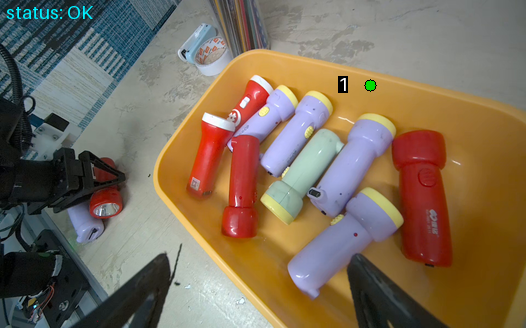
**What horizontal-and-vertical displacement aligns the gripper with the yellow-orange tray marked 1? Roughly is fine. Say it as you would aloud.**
one hundred twenty-seven millimetres to the right and sixty-seven millimetres up

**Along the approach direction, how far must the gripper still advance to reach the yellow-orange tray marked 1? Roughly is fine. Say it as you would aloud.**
one hundred sixty-nine millimetres

